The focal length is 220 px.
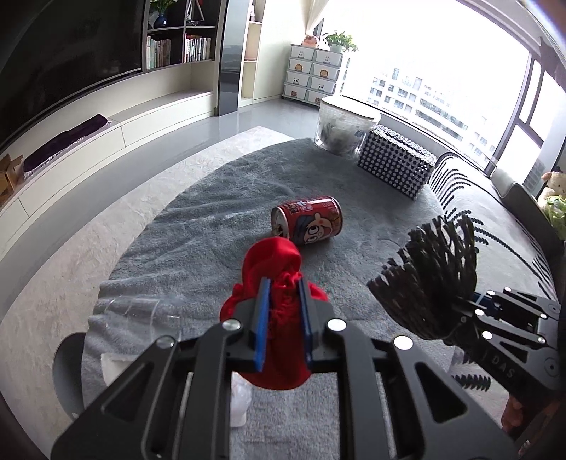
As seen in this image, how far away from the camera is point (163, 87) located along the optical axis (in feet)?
4.584

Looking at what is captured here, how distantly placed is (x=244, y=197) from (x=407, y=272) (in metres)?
0.303

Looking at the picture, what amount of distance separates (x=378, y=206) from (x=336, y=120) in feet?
0.789

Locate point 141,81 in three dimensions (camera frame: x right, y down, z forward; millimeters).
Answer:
(-1167, -1216, 1169)

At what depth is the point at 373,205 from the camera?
0.421 m

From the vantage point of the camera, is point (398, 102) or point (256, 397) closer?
point (256, 397)

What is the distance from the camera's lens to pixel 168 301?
23.0 cm

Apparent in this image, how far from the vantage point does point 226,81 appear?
154.8 cm

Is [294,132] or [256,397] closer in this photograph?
[256,397]

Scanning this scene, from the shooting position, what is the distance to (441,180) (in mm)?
827

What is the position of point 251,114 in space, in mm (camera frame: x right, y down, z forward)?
(-313, -1111, 1854)

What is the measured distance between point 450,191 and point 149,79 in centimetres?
217.3

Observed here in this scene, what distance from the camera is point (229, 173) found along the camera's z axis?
416 mm

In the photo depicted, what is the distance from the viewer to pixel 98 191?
898 mm

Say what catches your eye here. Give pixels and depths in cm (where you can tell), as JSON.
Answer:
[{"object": "grey table cover", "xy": [198, 226], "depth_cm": 31.5}, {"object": "dotted black-and-white box", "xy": [396, 166], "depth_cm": 46.0}, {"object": "red drink can", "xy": [307, 221], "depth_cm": 28.5}, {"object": "clear bin", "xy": [341, 129]}, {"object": "black foam netting", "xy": [432, 272], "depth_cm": 12.7}, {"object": "clear plastic cup", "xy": [138, 313]}]

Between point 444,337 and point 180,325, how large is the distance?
0.881ft

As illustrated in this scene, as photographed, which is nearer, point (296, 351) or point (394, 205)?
point (296, 351)

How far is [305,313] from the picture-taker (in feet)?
0.288
